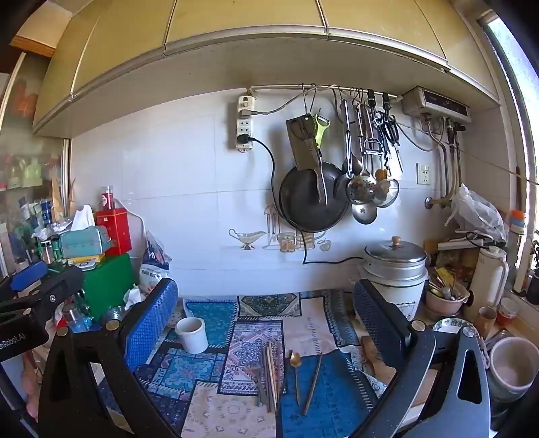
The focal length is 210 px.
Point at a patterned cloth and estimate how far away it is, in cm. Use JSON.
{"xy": [285, 305], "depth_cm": 75.8}
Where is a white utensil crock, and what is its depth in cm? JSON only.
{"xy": [186, 332], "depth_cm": 54.6}
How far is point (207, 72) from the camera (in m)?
0.49
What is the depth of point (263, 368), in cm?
47.1
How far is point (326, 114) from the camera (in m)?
0.64
